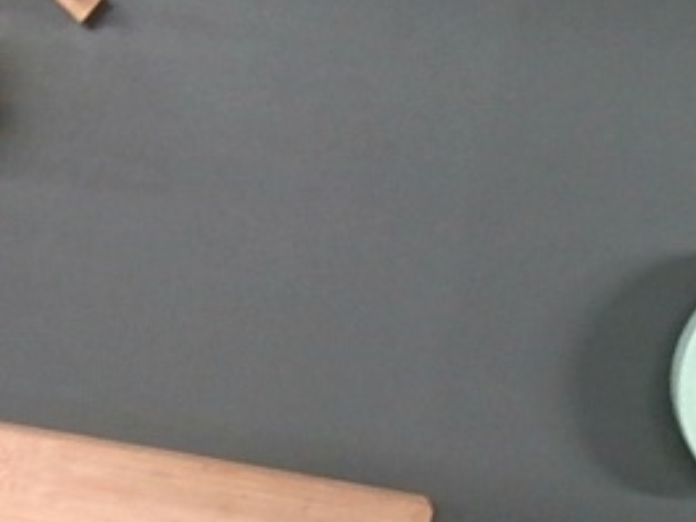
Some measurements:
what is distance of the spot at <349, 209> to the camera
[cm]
56.4
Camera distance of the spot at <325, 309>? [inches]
22.3
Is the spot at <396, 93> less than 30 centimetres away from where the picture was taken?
no
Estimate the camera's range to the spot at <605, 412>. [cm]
58.4
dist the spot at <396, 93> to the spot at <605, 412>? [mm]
208
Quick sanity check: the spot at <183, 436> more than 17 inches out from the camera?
yes
